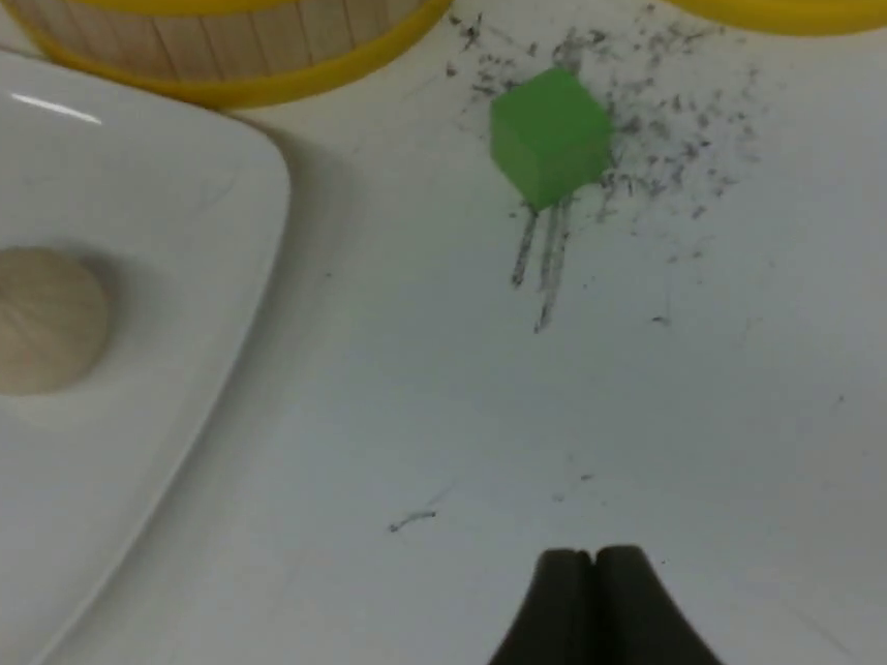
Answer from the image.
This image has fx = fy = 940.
**Which side of the image would the white plate @ 32,155 move toward on its way to the bamboo steamer @ 225,47, the left or the right?**
right

**Horizontal direction for moving the green block @ 552,129 to the white plate @ 32,155? (left/right)**
left

**What vertical direction in the picture is the bamboo steamer @ 225,47 from the white plate @ 32,155, up or down?**
up

**Assess: is the green block @ 552,129 too wide for a finger spread of 4.5 in? Yes or no?**
no

